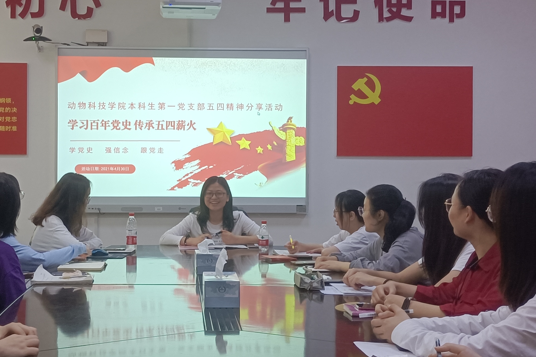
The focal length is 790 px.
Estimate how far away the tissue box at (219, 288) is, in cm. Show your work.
Opposite edges: (202, 290), (240, 290)
True size: about 13.7 cm
Size in pixels = 240 - 202 = 38 px
Distance = focal length * true size / size in pixels = 790 * 13.7 / 38 = 284.8 cm
